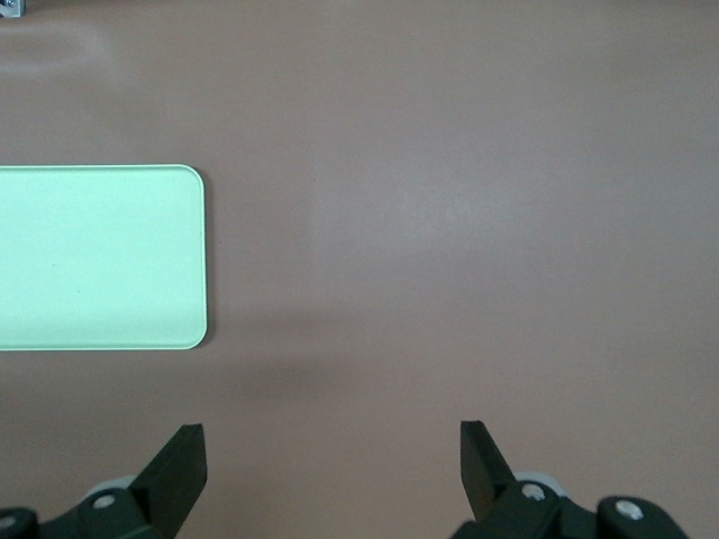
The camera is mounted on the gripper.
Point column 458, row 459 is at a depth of 647 millimetres.
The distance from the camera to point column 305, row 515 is 652 millimetres.
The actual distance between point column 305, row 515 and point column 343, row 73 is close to 657 millimetres.
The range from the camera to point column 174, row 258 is 633 millimetres.
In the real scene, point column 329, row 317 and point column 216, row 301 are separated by 168 millimetres, point to point.
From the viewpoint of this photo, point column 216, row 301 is 638 millimetres away.
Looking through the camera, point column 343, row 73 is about 622 millimetres away.
